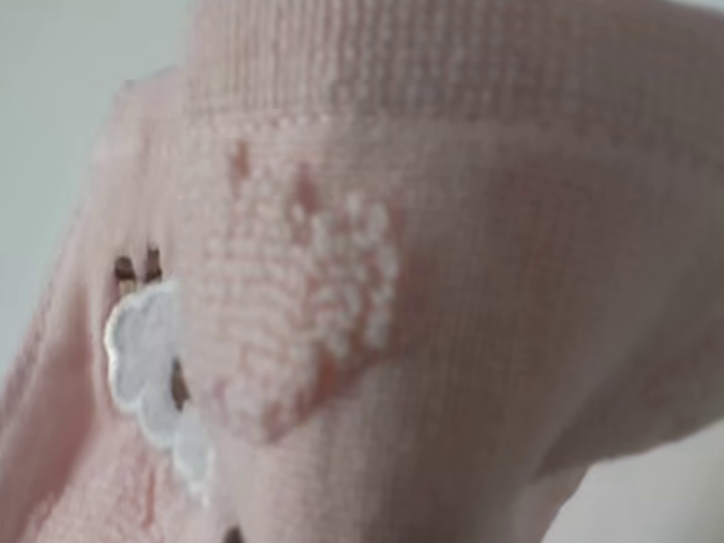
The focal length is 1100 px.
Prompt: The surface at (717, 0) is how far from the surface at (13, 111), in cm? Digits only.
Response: 36.4

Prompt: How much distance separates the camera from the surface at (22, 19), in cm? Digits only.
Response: 53.2

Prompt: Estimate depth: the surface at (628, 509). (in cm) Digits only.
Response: 25.9

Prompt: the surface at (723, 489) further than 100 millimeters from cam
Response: Yes.

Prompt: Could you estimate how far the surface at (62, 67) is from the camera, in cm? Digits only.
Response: 49.5

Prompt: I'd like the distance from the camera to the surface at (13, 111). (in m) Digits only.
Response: 0.525

